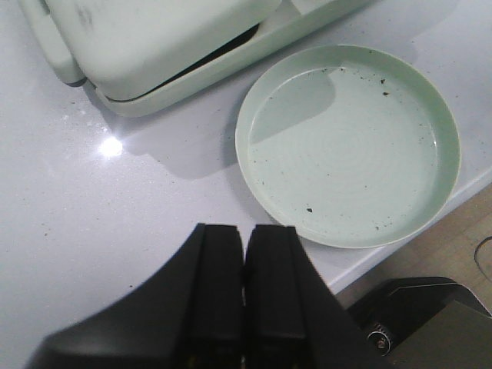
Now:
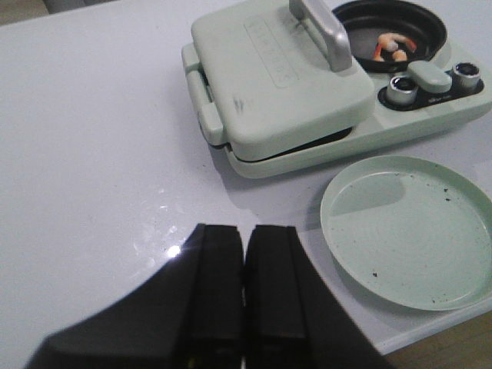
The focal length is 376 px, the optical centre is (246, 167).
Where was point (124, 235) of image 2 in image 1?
out of view
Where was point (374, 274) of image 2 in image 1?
[309, 210]
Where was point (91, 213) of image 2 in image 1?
out of view
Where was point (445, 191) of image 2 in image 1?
[382, 82]
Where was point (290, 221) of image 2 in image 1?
[204, 161]
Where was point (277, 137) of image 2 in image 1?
[153, 61]
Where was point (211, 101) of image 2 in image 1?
[47, 11]
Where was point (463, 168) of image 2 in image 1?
[401, 46]
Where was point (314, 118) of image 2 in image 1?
[201, 22]
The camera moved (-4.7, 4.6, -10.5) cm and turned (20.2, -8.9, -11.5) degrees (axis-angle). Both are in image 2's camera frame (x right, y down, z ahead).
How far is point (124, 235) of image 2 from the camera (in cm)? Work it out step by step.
Same point in image 1: out of view, so can't triangulate
Depth ≈ 42.5 cm
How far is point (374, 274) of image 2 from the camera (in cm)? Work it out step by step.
Same point in image 1: (309, 210)
Lens distortion: small
Without the rotation = (309, 210) rotated by (-20.2, 8.9, 11.5) degrees = (357, 382)
Shift in y = 382 − 274 = 108 px
Pixels from centre = 382 − 167 = 215 px
Depth = (focal length × move down − pixels from centre × move ahead) / shift = (376 × 4.6 − 215 × (-10.5)) / 108 = (1729.6 − (-2257.5)) / 108 = 3987.1 / 108 = 36.9 cm
